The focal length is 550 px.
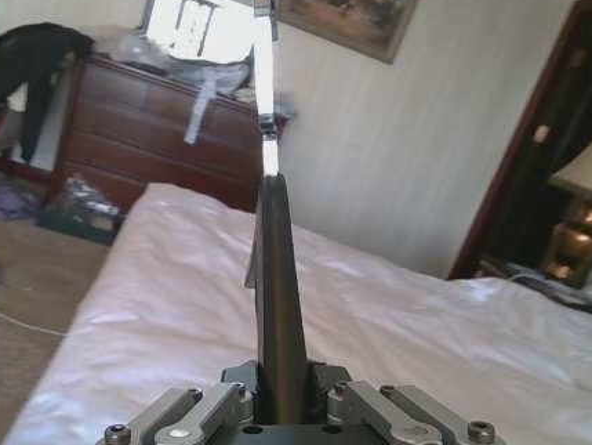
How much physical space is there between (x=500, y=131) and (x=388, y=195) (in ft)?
2.80

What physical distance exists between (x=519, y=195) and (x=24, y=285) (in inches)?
122.76

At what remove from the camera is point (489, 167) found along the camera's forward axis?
3.85m

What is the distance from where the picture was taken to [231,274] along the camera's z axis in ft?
3.68

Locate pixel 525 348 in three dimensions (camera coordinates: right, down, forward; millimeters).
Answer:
(555, 309, 1352)

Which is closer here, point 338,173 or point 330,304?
point 330,304

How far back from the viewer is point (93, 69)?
283.1 cm

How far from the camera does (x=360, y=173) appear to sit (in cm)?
371.5

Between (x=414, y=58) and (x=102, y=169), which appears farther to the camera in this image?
(x=414, y=58)

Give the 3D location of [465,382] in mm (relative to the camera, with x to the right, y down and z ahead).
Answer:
(309, 292, 1004)

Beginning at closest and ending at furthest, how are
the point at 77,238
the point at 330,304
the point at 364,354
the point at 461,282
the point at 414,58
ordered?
1. the point at 364,354
2. the point at 330,304
3. the point at 461,282
4. the point at 77,238
5. the point at 414,58

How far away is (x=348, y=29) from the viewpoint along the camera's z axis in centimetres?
345.7

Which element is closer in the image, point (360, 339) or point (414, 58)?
point (360, 339)

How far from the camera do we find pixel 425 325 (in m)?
1.26

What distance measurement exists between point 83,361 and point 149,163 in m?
2.46

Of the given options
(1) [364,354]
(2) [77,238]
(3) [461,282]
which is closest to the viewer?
(1) [364,354]

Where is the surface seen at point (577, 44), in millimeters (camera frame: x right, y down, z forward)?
(1740, -1096, 3577)

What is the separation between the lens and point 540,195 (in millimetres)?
3762

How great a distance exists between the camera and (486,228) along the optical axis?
3836mm

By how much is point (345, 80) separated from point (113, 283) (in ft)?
9.52

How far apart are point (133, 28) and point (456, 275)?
104.26 inches

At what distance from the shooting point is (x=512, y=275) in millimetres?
2464

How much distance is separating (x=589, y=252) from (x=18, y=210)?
2.74m
